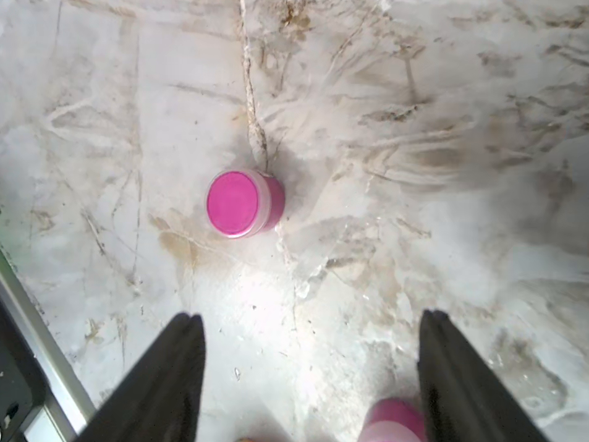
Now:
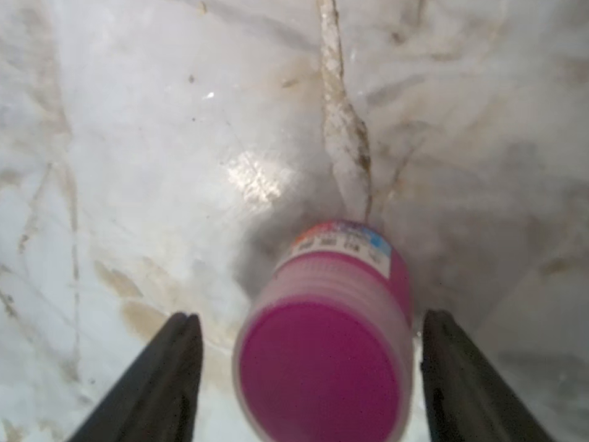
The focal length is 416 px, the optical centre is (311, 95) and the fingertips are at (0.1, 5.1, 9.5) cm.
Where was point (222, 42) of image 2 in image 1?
[208, 106]
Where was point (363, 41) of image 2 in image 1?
[262, 98]
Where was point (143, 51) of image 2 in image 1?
[176, 113]
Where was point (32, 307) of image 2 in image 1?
[114, 246]
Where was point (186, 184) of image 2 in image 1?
[193, 168]
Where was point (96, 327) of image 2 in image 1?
[145, 250]
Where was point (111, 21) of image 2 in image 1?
[164, 102]
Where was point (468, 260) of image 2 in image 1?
[305, 180]
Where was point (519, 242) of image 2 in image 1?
[323, 169]
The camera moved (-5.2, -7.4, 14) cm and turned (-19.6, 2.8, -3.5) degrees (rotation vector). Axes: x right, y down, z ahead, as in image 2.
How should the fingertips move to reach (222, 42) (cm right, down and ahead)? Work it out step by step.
Same point in image 1: (208, 106)
Lens distortion: small
With the camera's turn undone = (208, 106) rotated by (19.6, -2.8, 3.5) degrees = (184, -49)
Parallax in y = -49 - 42 = -91 px
Pixels from centre = -49 - 95 = -144 px
Depth = (focal length * move down - pixels from centre * move ahead) / parallax = (416 * (-7.4) - (-144) * 14) / (-91) = (-3078.4 - (-2016)) / (-91) = -1062.4 / (-91) = 11.7 cm
Right of the camera = (x - centre x) * depth / focal length = (222 - 311) * 11.7 / 416 = -2.5 cm
Down from the camera = (y - centre y) * depth / focal length = (42 - 95) * 11.7 / 416 = -1.5 cm
From the fingertips = (right, down, depth) - fingertips = (-2.5, -1.5, 11.7) - (0.1, 5.1, 9.5) = (-2.6, -6.6, 2.2) cm
Between the fingers? no
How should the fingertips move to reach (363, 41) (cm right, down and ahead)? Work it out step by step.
Same point in image 1: (262, 98)
Lens distortion: small
With the camera's turn undone = (262, 98) rotated by (19.6, -2.8, 3.5) degrees = (242, -54)
Parallax in x = 242 - 363 = -121 px
Pixels from centre = 242 - 311 = -69 px
Depth = (focal length * move right - pixels from centre * move ahead) / parallax = (416 * (-5.2) - (-69) * 14) / (-121) = (-2163.2 - (-966)) / (-121) = -1197.2 / (-121) = 9.9 cm
Right of the camera = (x - centre x) * depth / focal length = (363 - 311) * 9.9 / 416 = 1.2 cm
Down from the camera = (y - centre y) * depth / focal length = (41 - 95) * 9.9 / 416 = -1.3 cm
From the fingertips = (right, down, depth) - fingertips = (1.2, -1.3, 9.9) - (0.1, 5.1, 9.5) = (1.1, -6.4, 0.4) cm
Between the fingers? no
